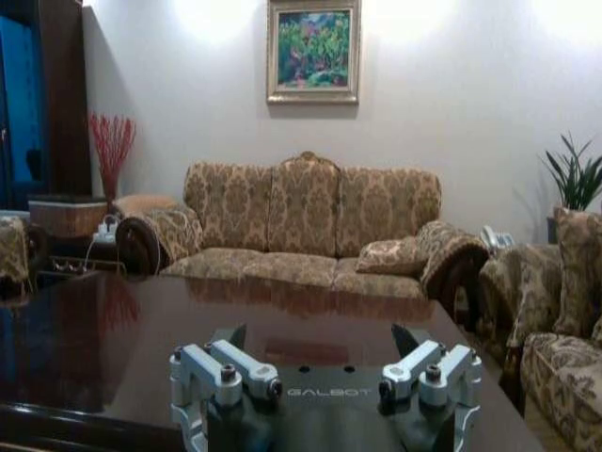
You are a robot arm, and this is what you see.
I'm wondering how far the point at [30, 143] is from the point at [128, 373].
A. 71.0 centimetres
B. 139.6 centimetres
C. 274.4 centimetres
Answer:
C
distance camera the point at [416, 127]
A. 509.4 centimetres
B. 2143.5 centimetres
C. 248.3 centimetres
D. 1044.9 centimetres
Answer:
C
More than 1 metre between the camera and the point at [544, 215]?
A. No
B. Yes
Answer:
B
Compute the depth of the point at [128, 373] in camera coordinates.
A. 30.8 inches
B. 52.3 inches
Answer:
A
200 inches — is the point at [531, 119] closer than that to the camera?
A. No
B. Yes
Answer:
B
